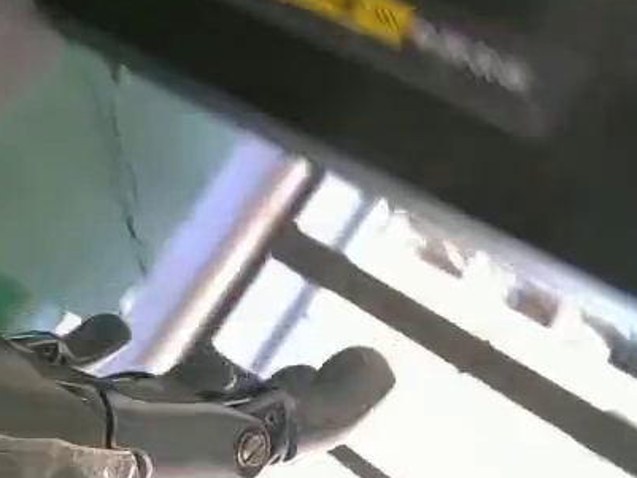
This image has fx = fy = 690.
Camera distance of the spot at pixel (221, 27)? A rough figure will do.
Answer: 0.36 m
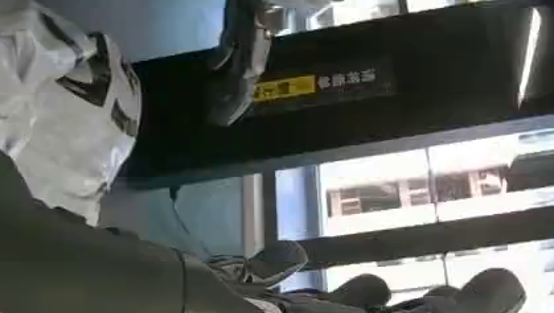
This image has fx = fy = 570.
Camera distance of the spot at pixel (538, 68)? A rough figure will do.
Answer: 0.53 m
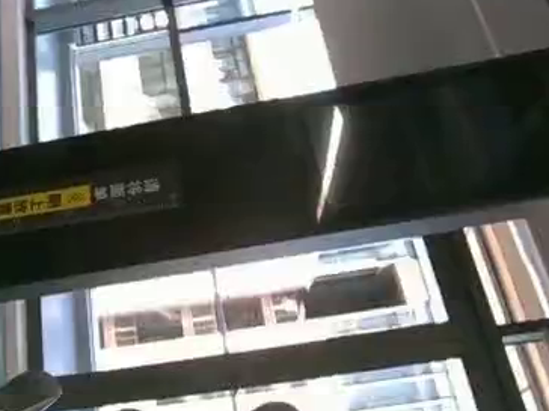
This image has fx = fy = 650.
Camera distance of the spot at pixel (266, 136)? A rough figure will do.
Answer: 0.60 m
